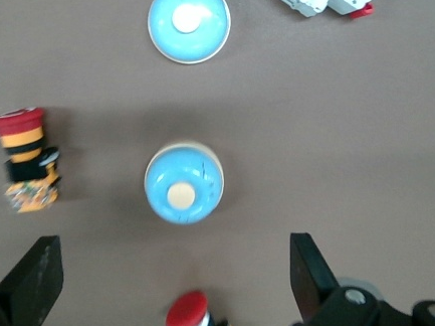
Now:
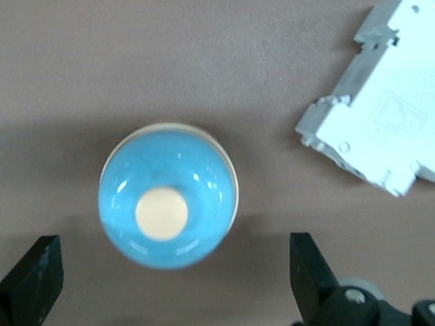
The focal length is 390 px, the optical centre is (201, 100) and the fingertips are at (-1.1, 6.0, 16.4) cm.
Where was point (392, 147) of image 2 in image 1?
out of view
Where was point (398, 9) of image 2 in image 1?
out of view
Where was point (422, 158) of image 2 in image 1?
out of view
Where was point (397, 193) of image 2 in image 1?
[318, 10]
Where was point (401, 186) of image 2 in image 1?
[320, 6]
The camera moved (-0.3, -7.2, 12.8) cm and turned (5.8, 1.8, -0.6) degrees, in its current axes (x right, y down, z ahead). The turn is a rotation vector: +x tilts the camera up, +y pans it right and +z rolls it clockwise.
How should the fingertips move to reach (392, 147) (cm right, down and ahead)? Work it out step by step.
In image 1: out of view, so can't triangulate
Estimated depth ≈ 15.2 cm
Right of the camera = (x - centre x) × depth / focal length = (392 - 201) × 15.2 / 390 = 7.4 cm
Down from the camera = (y - centre y) × depth / focal length = (147 - 100) × 15.2 / 390 = 1.8 cm
Offset = (right, down, depth) - fingertips = (7.4, 1.8, 15.2) - (-1.1, 6.0, 16.4) = (8.5, -4.2, -1.2) cm
Is that point where the fingertips would close? no
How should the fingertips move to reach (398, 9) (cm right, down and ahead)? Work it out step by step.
In image 1: out of view, so can't triangulate
Estimated depth ≈ 15.3 cm
Right of the camera = (x - centre x) × depth / focal length = (398 - 201) × 15.3 / 390 = 7.7 cm
Down from the camera = (y - centre y) × depth / focal length = (9 - 100) × 15.3 / 390 = -3.6 cm
Offset = (right, down, depth) - fingertips = (7.7, -3.6, 15.3) - (-1.1, 6.0, 16.4) = (8.8, -9.6, -1.1) cm
Is that point where the fingertips would close? no
